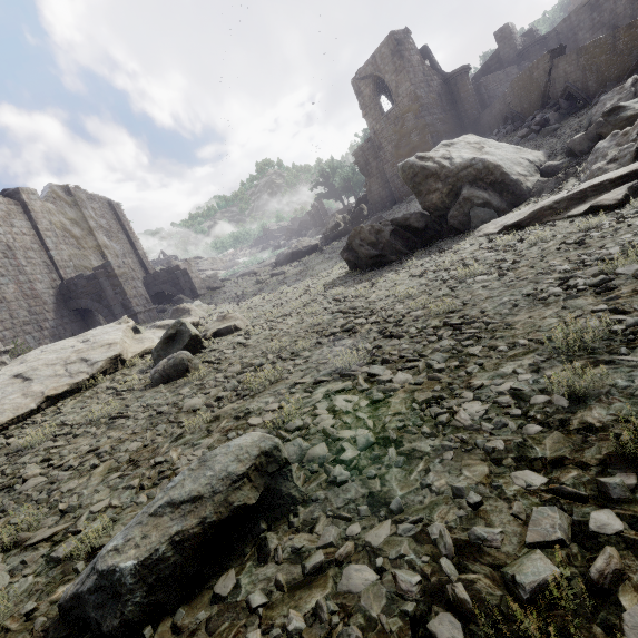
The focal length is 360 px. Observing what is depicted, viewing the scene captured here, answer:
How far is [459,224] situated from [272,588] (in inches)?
507

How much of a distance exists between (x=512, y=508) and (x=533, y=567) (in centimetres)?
33

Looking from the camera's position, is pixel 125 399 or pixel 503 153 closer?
pixel 125 399

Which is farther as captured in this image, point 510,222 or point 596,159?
point 596,159

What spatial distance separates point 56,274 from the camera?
1995 centimetres

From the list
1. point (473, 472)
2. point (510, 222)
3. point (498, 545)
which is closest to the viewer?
point (498, 545)

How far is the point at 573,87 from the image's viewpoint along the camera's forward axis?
16.9m

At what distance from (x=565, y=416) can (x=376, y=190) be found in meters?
36.7

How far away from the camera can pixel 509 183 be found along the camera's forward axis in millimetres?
12314

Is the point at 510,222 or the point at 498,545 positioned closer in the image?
the point at 498,545

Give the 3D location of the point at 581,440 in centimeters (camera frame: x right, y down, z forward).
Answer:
(136, 62, 181)

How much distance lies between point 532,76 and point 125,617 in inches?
1038

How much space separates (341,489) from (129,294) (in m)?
20.6

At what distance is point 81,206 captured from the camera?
24154mm

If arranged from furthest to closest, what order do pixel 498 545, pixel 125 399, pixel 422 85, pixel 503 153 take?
1. pixel 422 85
2. pixel 503 153
3. pixel 125 399
4. pixel 498 545

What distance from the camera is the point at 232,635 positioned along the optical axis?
151 centimetres

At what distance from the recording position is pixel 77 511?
9.75ft

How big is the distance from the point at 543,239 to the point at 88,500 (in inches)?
313

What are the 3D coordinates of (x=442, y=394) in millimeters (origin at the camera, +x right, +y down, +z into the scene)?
(950, 569, 2705)

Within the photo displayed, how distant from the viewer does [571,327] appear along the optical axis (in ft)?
8.97

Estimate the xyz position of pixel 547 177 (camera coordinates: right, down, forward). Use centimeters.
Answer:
(845, -525, 1267)

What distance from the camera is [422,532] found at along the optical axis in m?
1.65

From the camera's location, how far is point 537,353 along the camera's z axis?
284 centimetres
